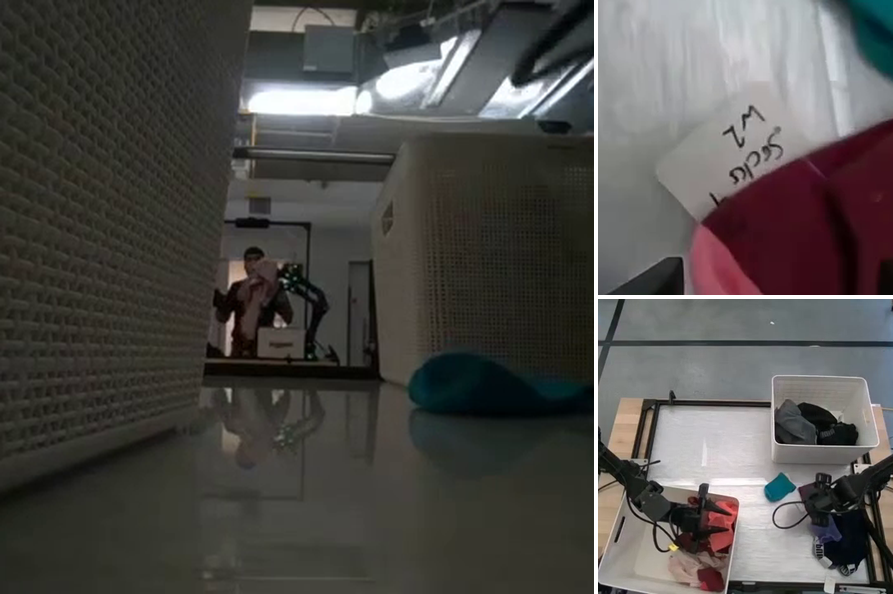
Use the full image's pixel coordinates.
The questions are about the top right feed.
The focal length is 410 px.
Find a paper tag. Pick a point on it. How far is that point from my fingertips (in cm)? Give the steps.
Where the fingertips would meet: at (786, 276), depth ≈ 10.9 cm
Paper tag: at (729, 156), depth ≈ 14.3 cm
Forward = object depth − fingertip depth = 14.3 − 10.9 = 3.4 cm
Right of the fingertips ≈ -1.6 cm
Down from the fingertips ≈ -3.6 cm
Total distance = √(forward² + right² + down²) = √(3.4² + (-1.6)² + (-3.6)²) = 5.2 cm
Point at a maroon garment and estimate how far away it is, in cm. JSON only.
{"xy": [863, 243], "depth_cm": 14.3}
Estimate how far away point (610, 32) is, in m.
0.142
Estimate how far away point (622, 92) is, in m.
0.146
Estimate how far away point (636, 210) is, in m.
0.151
